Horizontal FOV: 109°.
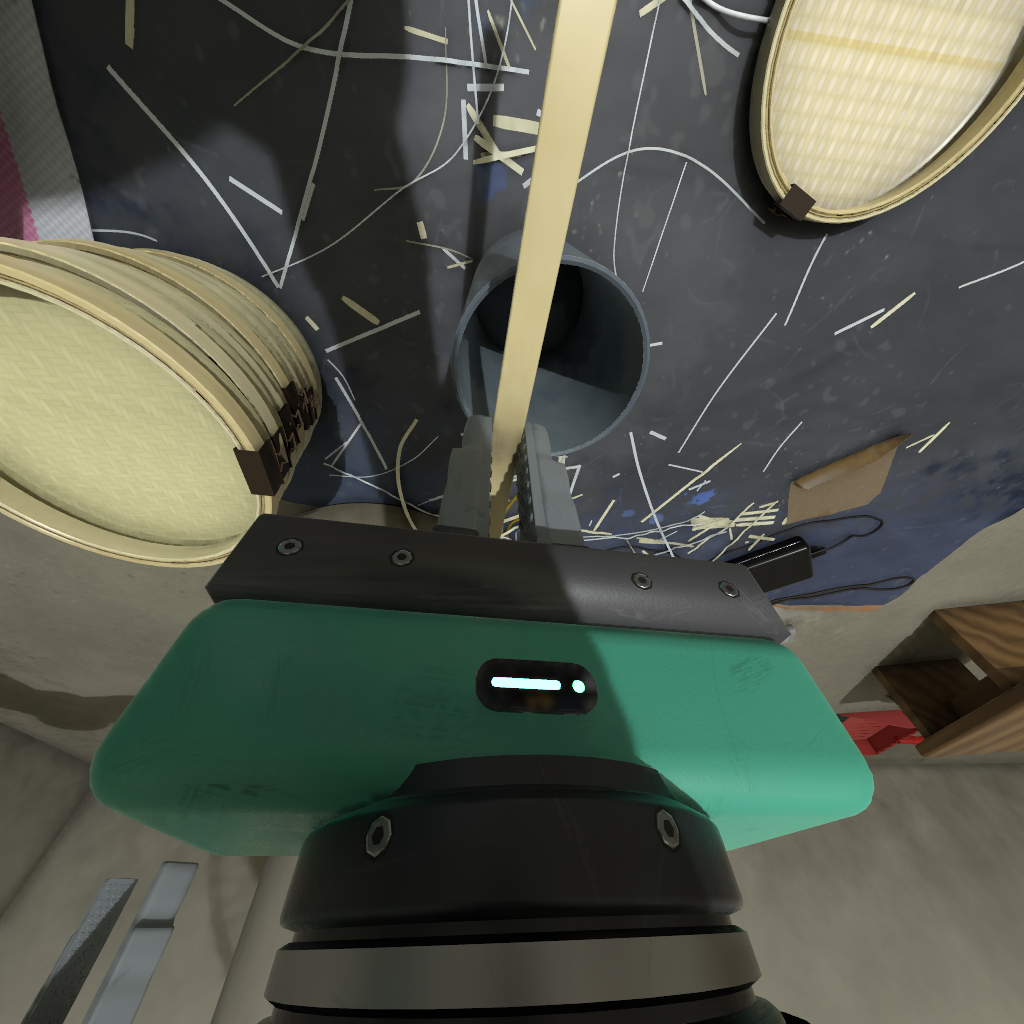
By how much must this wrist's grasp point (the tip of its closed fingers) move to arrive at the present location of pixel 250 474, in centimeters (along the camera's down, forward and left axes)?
(1.0, 5.2, 15.0)

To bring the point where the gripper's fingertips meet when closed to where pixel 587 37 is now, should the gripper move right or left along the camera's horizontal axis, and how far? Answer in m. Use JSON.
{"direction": "right", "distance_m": 0.021}

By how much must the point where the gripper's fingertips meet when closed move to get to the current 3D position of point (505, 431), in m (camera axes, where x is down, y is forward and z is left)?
(-0.001, -0.011, -0.001)

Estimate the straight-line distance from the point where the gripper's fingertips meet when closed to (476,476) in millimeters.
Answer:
49

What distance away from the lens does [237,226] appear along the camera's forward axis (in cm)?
30.4

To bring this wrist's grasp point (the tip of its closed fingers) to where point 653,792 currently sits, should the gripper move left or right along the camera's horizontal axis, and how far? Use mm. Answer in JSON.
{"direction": "right", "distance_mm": 22}

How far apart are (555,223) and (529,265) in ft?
0.041

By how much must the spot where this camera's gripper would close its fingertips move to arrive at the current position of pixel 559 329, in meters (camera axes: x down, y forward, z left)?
(-0.148, 0.199, -0.050)

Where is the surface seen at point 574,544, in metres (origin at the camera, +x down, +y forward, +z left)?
(0.009, 0.102, -0.018)

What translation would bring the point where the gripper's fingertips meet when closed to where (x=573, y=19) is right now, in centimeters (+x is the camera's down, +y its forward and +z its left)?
(-8.0, -7.8, -1.7)

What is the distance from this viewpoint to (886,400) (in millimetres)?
423

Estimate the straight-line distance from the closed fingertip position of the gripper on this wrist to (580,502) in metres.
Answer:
0.364

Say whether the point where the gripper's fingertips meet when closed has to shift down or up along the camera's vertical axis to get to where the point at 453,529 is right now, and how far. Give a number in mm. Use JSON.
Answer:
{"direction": "down", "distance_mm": 37}

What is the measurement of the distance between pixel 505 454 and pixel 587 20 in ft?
0.382

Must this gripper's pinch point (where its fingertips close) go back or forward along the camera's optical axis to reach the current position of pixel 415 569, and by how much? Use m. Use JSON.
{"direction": "back", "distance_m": 0.091}

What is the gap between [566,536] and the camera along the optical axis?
0.104 metres

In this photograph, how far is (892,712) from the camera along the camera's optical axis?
105.0cm

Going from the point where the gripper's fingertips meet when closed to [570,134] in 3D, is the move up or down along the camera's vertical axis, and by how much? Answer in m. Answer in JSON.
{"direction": "up", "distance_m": 0.066}

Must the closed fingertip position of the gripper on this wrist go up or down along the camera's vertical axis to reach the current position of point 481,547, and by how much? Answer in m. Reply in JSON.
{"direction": "down", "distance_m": 0.040}

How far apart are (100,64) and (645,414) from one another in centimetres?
50.8
